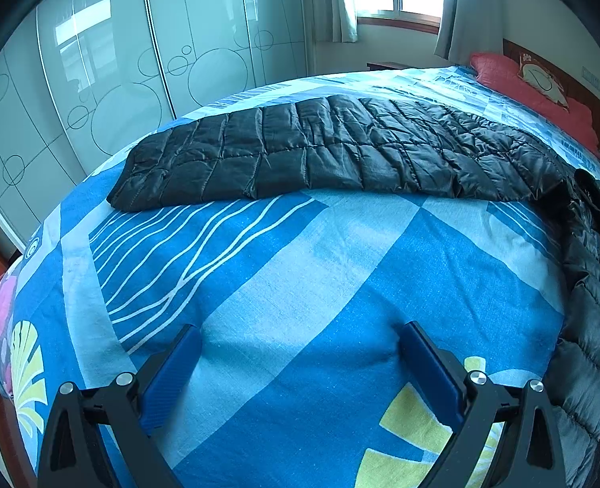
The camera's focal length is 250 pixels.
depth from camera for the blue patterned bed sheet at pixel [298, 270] roughly 12.5 cm
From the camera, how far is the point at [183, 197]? roughly 17.0 cm
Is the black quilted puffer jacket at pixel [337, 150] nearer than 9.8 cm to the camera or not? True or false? false
